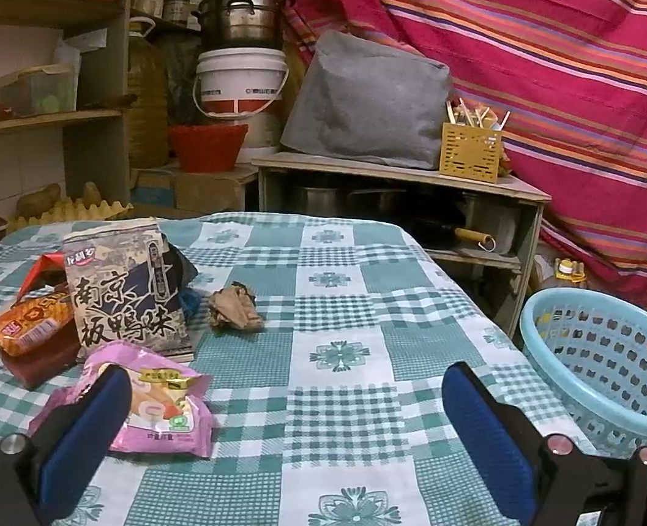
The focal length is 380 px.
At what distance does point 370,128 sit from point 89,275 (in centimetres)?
84.6

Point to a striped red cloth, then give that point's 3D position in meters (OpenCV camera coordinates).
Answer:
(497, 5), at (0.618, -0.854, 0.956)

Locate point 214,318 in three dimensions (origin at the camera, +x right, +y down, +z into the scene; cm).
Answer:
(-9.2, 4.7, 31.0)

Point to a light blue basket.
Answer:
(614, 373)

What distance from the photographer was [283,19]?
1059mm

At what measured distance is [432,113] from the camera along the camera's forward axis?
2.924 feet

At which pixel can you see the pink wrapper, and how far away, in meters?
(161,403), 0.198 meters

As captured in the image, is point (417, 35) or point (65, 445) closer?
point (65, 445)

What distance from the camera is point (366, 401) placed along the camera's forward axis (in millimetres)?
254

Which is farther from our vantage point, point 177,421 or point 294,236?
point 294,236

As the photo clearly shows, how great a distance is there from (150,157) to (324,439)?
1.047m

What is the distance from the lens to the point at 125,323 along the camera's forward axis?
0.261 m

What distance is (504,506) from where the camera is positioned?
0.068 meters

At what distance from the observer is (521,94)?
3.366 feet

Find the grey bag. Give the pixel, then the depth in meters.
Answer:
[127, 293], 0.269 meters

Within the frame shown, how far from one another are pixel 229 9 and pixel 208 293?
3.237 feet

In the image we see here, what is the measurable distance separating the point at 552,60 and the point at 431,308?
3.788ft

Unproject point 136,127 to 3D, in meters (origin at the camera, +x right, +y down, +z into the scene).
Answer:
(-0.538, -0.398, 0.951)

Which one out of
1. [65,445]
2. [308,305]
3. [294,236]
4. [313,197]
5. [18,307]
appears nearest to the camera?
[65,445]

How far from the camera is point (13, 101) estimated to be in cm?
57.8

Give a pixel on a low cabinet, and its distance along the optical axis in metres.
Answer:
[406,177], 0.865 metres

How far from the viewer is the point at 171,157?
3.721ft
